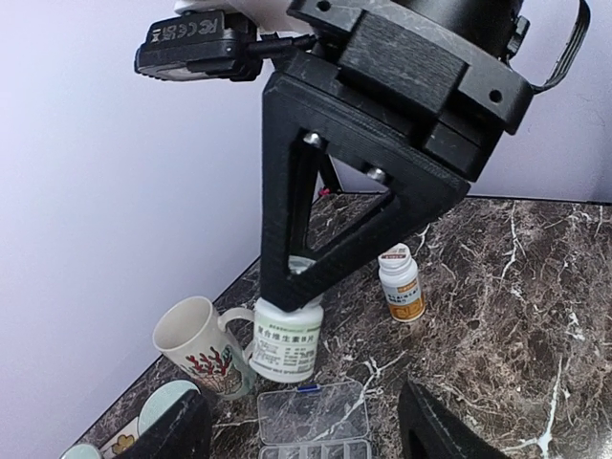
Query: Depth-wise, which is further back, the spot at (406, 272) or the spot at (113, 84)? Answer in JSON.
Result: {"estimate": "spot at (113, 84)"}
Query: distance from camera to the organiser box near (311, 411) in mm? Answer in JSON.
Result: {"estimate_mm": 361}
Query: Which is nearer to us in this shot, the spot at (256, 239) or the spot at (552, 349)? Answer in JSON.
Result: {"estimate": "spot at (552, 349)"}
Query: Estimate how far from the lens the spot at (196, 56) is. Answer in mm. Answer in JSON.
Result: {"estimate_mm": 109}
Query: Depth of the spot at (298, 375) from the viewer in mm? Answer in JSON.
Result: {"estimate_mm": 132}
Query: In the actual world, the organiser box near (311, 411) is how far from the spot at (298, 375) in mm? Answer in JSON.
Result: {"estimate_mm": 280}
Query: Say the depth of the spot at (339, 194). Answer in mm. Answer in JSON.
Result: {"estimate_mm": 808}
